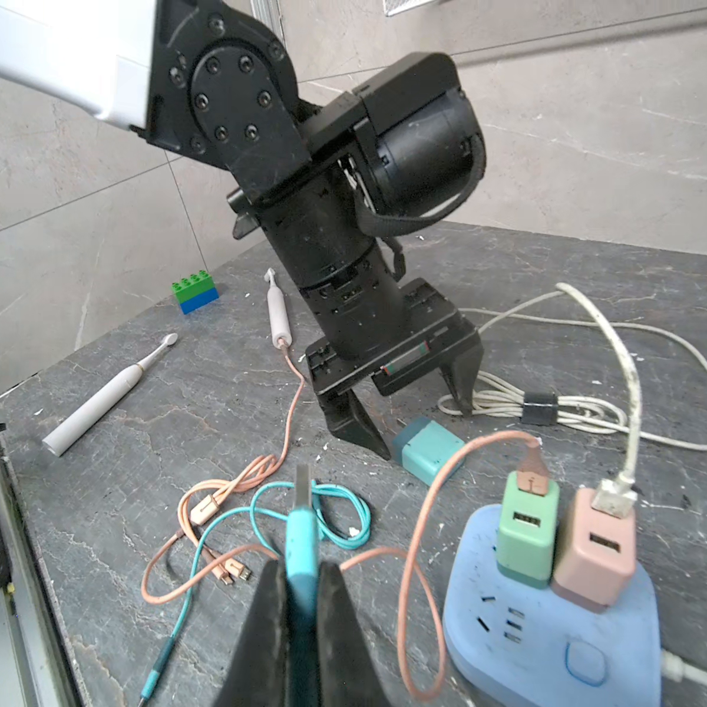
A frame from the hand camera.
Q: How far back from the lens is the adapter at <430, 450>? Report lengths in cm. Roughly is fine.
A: About 31 centimeters
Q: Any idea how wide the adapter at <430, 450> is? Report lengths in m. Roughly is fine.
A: About 0.04 meters
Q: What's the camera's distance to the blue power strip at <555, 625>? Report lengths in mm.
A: About 209 millimeters
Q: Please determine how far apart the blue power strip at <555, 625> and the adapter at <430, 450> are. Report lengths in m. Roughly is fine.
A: About 0.13 meters
